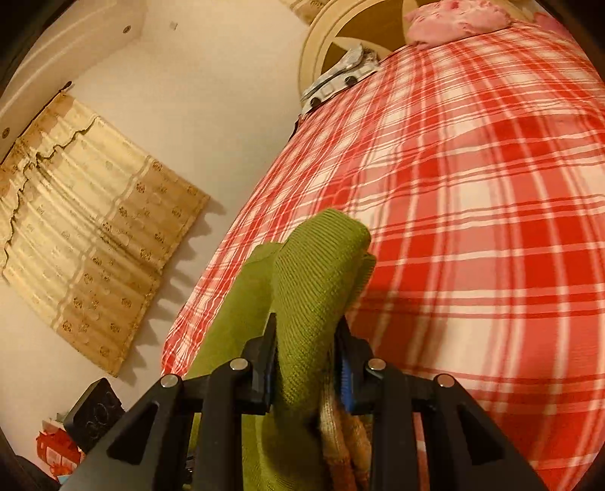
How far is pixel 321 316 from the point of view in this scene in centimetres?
9.0

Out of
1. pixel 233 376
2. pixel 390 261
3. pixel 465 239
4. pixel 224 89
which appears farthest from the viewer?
pixel 224 89

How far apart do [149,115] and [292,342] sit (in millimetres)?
2170

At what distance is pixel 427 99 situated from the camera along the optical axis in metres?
0.377

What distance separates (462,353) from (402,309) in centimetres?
7.5

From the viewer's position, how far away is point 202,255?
5.366 feet

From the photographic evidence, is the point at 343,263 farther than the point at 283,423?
Yes

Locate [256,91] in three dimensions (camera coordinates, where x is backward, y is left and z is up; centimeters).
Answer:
(-162.3, 42.3, 149.0)

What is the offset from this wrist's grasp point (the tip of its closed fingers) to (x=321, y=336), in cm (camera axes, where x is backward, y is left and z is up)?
(4.2, -0.5, 0.7)

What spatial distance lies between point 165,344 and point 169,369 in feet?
0.678

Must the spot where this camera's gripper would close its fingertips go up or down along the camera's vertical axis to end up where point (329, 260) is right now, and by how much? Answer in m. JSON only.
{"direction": "up", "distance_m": 0.036}

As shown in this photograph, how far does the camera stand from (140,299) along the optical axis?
1.260 meters

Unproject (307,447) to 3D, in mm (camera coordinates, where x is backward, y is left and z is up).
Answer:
(-80, -1, -84)

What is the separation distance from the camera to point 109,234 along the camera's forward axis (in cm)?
112.7

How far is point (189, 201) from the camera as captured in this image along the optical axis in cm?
153.0

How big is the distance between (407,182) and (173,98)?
218.9 cm

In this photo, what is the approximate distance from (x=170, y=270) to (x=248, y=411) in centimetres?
168.8

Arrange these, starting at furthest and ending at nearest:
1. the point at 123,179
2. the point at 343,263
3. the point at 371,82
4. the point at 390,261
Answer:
the point at 123,179, the point at 371,82, the point at 390,261, the point at 343,263

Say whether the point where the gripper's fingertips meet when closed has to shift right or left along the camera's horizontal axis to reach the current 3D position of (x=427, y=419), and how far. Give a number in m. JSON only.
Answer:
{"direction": "right", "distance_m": 0.041}

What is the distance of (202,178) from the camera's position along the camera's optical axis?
5.396 ft

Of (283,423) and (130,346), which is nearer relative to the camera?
(283,423)

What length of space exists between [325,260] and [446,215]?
0.188 metres

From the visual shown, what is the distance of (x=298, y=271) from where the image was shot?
0.365 feet

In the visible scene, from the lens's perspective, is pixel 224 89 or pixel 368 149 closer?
pixel 368 149

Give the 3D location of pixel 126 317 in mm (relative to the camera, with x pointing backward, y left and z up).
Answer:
(-1189, 1204, -388)

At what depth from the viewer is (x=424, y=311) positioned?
182 mm

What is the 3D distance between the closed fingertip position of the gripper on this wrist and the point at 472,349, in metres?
0.127
